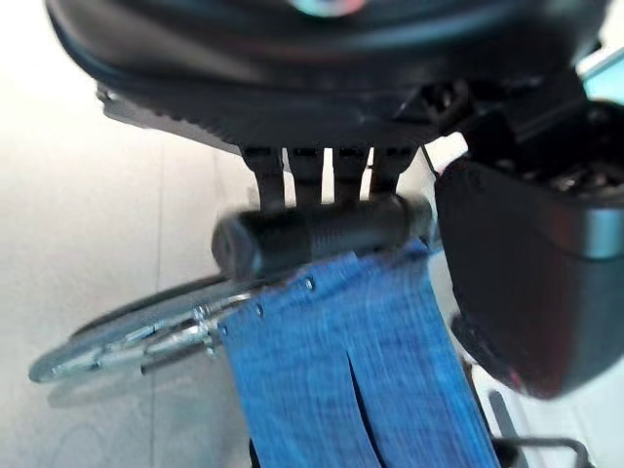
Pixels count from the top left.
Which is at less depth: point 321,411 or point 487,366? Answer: point 487,366
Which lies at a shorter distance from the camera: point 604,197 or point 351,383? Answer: point 604,197
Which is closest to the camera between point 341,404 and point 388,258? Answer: point 388,258
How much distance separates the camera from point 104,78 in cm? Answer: approx. 4.7 centimetres
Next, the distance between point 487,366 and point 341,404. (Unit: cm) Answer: approx. 17.0 centimetres
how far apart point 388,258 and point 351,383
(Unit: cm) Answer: approx. 9.9 centimetres
